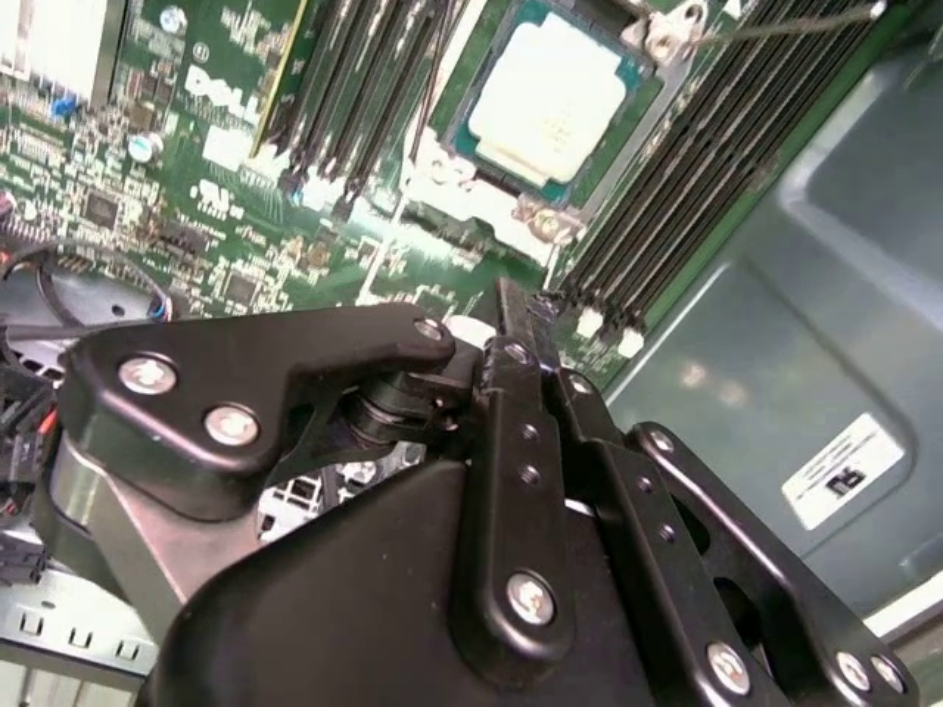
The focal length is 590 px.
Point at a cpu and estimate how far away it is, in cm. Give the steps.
Pixel: (548, 96)
Opposite edges: (492, 68), (603, 136)
Size in the image = sqrt((603 - 492)**2 + (136 - 68)**2) = 130 px
True size ~ 4.4 cm
Depth = focal length * true size / size in the image = 590 * 4.4 / 130 = 20.0 cm
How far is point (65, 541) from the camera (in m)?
0.073
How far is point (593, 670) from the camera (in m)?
0.066
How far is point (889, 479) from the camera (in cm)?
13.5
